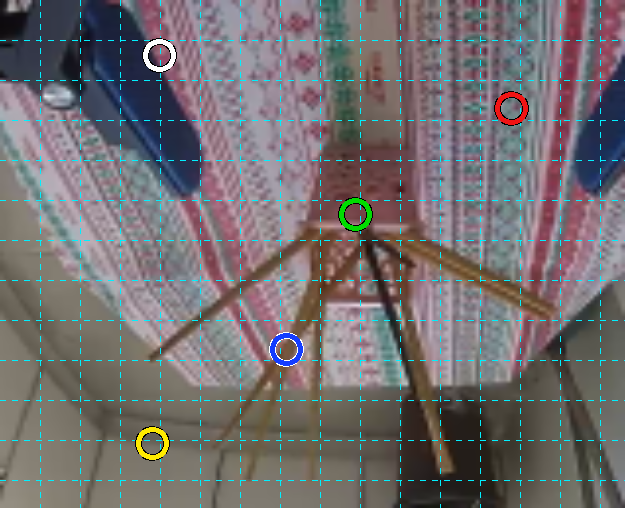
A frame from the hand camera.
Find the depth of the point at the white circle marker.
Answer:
Roughly 0.308 metres.
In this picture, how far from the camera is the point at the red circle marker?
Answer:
Roughly 0.305 metres.
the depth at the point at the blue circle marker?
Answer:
Roughly 0.284 metres.
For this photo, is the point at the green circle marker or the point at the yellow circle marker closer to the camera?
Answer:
The point at the green circle marker.
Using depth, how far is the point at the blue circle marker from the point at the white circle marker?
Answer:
Roughly 0.231 metres.
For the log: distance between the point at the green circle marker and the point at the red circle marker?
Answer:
Roughly 0.145 metres.
